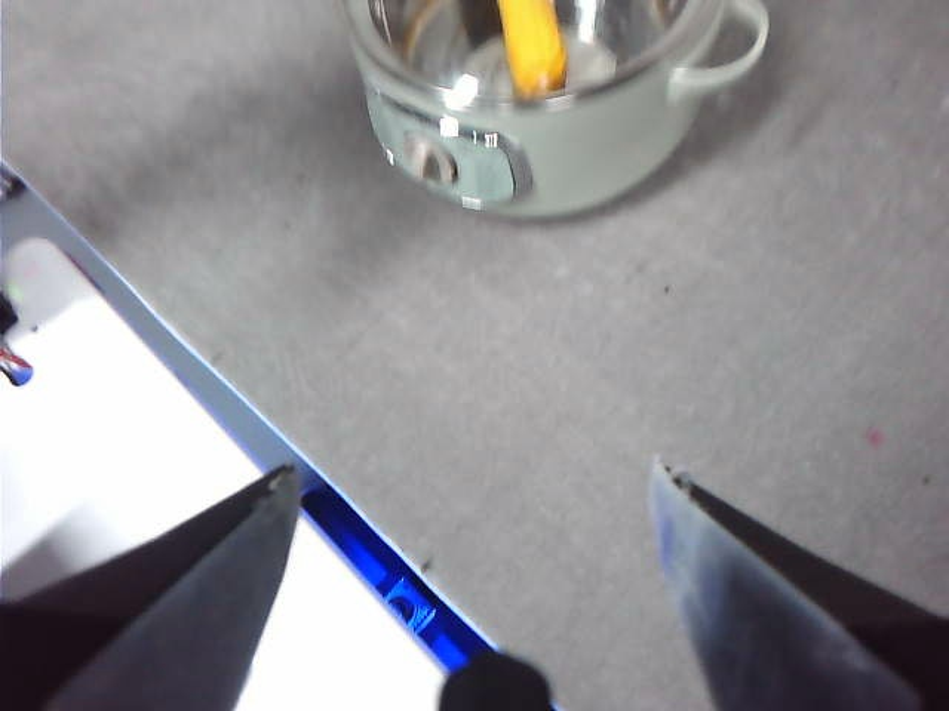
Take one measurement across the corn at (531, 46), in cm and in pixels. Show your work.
True size ≈ 3.9 cm
Edge pixels: (506, 52), (564, 40)
Size in pixels = √((564 - 506)² + (52 - 40)²) = 59 px
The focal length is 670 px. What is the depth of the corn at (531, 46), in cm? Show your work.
Distance from the camera = focal length × true size / size in pixels = 670 × 3.9 / 59 = 44.3 cm
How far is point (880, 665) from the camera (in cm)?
7.2
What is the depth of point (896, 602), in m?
0.086
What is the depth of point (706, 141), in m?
0.502
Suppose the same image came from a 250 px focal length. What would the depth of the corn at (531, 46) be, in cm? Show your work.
Distance from the camera = focal length × true size / size in pixels = 250 × 3.9 / 59 = 16.5 cm
